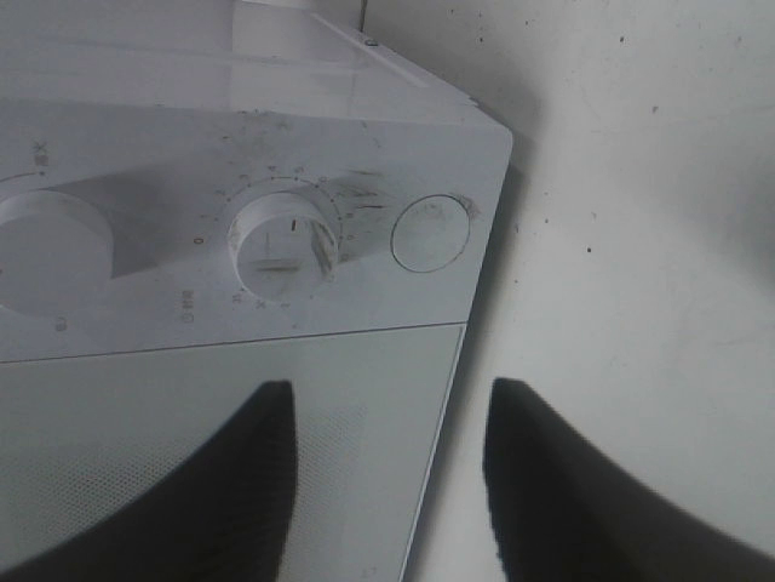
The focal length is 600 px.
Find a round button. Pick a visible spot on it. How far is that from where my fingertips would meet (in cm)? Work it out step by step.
Where the fingertips would meet: at (388, 424), depth ≈ 12.0 cm
Round button: at (431, 230), depth ≈ 24.8 cm
Ahead = object depth - fingertip depth = 24.8 - 12.0 = 12.8 cm
Right of the fingertips ≈ 1.8 cm
Down from the fingertips ≈ -4.6 cm
Straight-line distance = sqrt(ahead^2 + right^2 + down^2) = sqrt(12.8^2 + 1.8^2 + (-4.6)^2) = 13.7 cm
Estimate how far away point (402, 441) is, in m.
0.304
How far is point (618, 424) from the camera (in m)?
0.215
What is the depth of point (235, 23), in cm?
36.3
